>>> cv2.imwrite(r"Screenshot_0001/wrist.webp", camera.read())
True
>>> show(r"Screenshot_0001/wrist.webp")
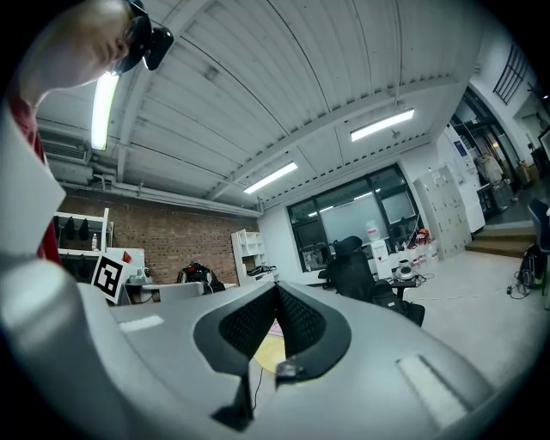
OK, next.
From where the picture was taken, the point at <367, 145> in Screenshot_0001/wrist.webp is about 7.6 feet away.
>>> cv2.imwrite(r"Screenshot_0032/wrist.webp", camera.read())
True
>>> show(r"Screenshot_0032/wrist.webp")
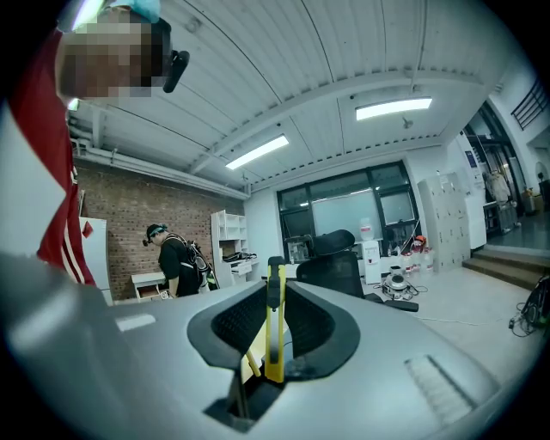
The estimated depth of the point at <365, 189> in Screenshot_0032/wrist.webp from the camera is 9.3 feet.
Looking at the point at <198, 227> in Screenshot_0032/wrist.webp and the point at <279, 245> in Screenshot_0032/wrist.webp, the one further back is the point at <279, 245> in Screenshot_0032/wrist.webp.
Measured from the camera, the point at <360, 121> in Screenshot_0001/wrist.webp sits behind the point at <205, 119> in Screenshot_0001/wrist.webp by 1.4 feet.
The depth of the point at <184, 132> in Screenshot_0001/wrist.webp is 4.4 feet.
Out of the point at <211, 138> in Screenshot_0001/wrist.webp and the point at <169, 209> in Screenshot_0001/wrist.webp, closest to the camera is the point at <211, 138> in Screenshot_0001/wrist.webp.
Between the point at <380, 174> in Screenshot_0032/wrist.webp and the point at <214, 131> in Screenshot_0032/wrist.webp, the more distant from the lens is the point at <380, 174> in Screenshot_0032/wrist.webp.
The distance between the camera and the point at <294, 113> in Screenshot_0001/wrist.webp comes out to 4.9 feet.
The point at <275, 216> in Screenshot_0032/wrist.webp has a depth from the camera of 11.6 feet.
